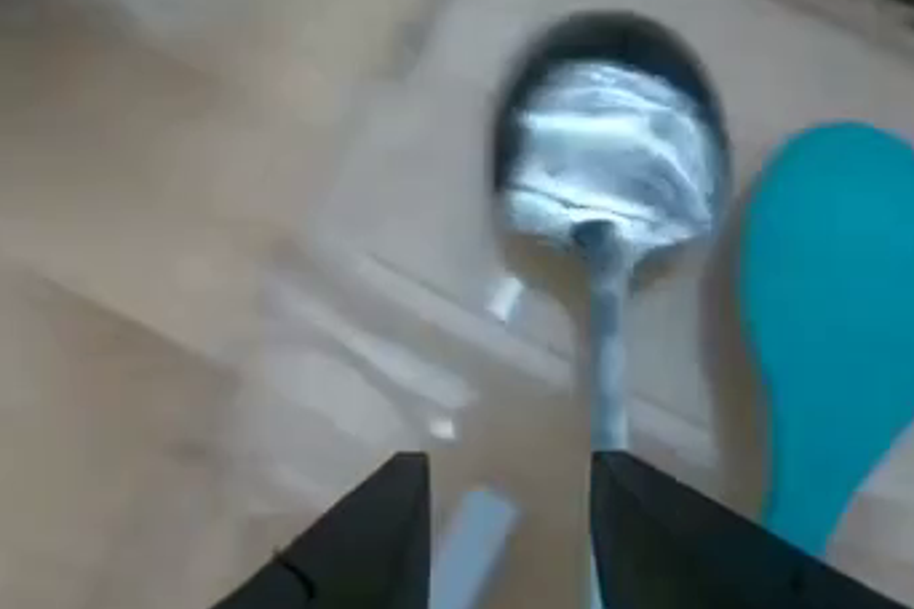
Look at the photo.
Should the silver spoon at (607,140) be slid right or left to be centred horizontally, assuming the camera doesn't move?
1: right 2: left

2

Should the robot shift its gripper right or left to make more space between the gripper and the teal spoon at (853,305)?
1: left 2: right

1

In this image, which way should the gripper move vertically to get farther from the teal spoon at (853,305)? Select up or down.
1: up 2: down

2

